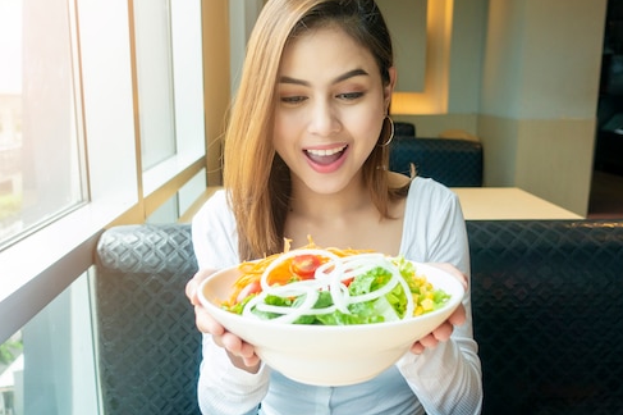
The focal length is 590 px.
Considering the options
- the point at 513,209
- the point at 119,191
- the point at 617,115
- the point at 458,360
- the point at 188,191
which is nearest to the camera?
the point at 458,360

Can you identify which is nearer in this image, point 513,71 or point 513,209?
point 513,209

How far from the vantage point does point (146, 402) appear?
130cm

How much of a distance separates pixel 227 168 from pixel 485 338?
0.68 metres

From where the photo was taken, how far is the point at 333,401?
1.01 metres

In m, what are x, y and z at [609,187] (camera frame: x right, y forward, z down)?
(3.68, 7.40, -0.24)

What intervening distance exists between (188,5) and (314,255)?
228 centimetres

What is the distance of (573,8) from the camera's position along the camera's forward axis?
4.97 m

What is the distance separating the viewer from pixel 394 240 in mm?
1153

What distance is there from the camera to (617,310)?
1295 millimetres

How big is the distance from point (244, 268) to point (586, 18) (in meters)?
5.15

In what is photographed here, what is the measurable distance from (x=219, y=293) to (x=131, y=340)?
0.67 metres

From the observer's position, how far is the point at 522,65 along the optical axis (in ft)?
16.8

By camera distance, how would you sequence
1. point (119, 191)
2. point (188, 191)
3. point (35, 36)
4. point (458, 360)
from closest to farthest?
1. point (458, 360)
2. point (35, 36)
3. point (119, 191)
4. point (188, 191)

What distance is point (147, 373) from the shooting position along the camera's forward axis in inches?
50.6

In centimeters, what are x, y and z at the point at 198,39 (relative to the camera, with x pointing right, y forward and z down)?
(-52, 274, -78)

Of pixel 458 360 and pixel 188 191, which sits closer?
pixel 458 360

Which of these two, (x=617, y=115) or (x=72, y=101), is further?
(x=617, y=115)

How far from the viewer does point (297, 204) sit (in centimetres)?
122

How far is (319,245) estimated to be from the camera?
3.80ft

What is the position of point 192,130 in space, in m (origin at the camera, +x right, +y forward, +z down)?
(-0.59, 2.91, -0.38)

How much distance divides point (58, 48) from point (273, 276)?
3.50 feet

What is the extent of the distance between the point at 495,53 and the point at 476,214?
4.54 meters
